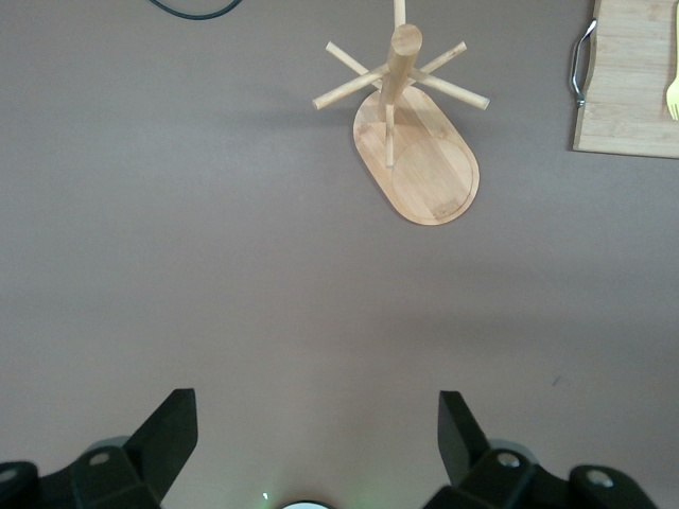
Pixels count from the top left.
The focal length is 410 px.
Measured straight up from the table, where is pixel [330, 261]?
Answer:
0.0 cm
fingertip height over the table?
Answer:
47.6 cm
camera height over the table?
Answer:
63.0 cm
